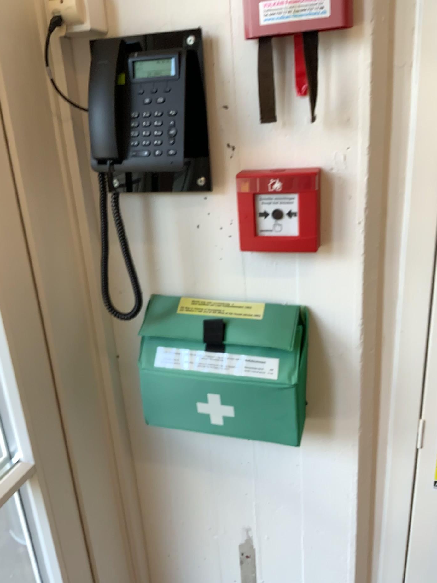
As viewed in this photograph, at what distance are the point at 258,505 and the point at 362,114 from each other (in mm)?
831

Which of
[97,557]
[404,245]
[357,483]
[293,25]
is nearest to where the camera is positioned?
[293,25]

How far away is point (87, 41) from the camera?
86 cm

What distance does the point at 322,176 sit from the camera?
0.83 meters

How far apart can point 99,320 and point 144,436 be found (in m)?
0.30

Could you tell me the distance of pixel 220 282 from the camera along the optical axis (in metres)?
0.95

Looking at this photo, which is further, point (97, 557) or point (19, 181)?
point (97, 557)

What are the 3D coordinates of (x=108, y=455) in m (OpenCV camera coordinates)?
(-0.24, 0.36, 1.13)

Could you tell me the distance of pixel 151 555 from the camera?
1.29 metres

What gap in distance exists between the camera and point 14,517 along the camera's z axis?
149 centimetres

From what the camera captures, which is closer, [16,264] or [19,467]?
[16,264]

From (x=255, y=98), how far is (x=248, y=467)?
74 cm

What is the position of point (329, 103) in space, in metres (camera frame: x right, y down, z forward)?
(0.17, -0.29, 0.79)

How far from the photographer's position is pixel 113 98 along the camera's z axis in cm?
78

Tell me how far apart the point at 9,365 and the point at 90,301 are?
0.22 metres

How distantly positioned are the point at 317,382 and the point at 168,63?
0.62 metres

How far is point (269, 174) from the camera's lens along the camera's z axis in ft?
2.72

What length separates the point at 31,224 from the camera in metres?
0.84

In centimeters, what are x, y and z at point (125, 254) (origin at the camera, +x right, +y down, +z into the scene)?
(-17, -7, 92)

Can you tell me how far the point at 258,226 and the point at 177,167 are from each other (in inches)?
6.7

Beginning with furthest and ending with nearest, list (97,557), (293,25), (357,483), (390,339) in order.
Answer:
1. (97,557)
2. (357,483)
3. (390,339)
4. (293,25)

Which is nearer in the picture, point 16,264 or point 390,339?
point 16,264

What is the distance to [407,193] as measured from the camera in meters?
0.84
